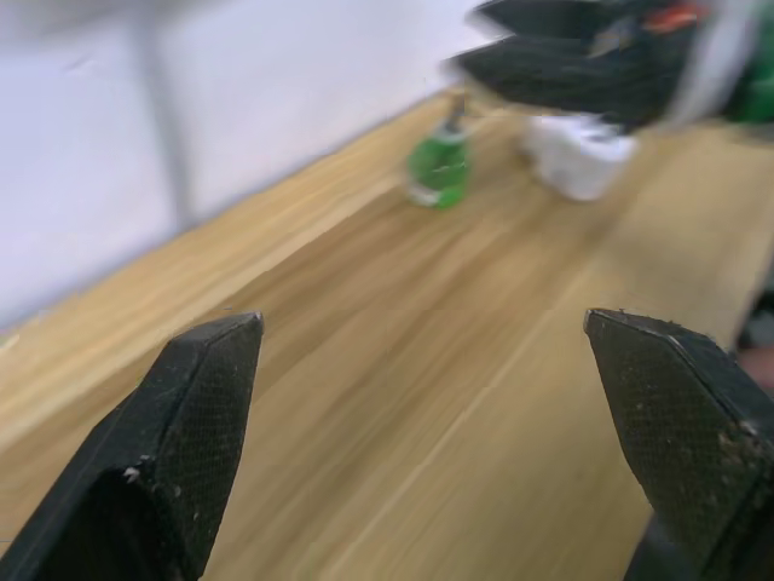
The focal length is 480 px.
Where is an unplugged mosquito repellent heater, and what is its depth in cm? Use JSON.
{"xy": [581, 155], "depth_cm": 34.2}
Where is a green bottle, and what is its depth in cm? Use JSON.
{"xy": [437, 167], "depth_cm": 32.9}
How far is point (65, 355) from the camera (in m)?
0.256
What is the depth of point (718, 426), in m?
0.063
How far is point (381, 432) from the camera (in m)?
0.249
